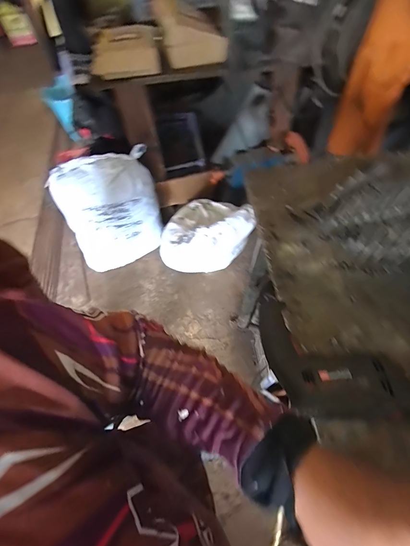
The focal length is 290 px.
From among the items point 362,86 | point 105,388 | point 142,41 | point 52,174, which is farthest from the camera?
point 52,174

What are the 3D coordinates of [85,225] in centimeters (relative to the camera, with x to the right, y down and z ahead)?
(-56.1, -22.1, 135.8)

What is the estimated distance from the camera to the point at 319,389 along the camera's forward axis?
37.7 cm

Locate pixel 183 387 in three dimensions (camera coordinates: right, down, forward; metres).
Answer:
(-0.020, 0.105, 0.264)

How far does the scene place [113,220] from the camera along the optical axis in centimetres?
134.4

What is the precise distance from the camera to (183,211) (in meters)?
1.350

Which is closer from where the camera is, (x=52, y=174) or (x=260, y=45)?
(x=260, y=45)

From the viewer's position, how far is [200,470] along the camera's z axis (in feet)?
1.498

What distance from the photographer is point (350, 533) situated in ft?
0.578

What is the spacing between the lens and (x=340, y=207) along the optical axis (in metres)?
0.527

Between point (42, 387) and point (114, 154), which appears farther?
point (114, 154)

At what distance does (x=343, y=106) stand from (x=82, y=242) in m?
1.288

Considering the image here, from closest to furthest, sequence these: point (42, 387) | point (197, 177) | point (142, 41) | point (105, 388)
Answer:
point (42, 387) → point (105, 388) → point (142, 41) → point (197, 177)

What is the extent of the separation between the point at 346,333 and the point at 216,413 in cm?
31.7

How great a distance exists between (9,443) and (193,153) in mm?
1953

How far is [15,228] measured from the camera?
1.854 meters

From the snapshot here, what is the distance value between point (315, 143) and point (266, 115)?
273 mm

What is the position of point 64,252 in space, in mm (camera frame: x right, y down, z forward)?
(-791, -117, 1629)

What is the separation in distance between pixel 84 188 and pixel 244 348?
1.000 meters

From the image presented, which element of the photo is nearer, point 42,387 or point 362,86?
point 42,387

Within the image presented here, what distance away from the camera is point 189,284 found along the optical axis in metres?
1.517

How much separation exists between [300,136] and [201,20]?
25.92 inches

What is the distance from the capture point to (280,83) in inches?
48.58
